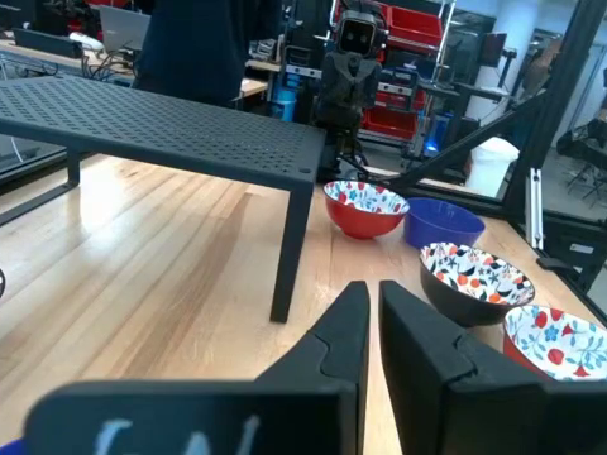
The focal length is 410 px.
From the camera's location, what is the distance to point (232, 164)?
0.307 meters

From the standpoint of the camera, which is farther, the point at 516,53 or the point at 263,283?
the point at 516,53

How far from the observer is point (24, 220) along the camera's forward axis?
0.456 m

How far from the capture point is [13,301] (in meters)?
0.341

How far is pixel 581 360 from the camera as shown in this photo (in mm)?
339

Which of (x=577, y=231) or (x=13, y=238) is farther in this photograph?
(x=577, y=231)

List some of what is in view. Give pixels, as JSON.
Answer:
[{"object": "red-sided floral bowl", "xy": [364, 207]}]

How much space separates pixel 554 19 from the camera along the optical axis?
138.01 inches

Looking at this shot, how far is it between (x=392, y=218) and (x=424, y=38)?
3725 mm

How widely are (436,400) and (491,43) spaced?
171.67 inches

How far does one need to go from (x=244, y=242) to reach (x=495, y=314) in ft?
0.938

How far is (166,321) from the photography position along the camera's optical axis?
34.6 centimetres

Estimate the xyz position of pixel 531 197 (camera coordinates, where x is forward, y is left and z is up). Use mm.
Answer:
(691, -404, 53)

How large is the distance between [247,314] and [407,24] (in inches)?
154.81

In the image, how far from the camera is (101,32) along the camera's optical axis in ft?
7.650

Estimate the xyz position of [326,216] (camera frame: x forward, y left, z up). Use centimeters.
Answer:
(61.0, -3.6, 1.6)

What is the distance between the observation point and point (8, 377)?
27.5 centimetres

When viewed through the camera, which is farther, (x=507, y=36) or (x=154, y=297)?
(x=507, y=36)
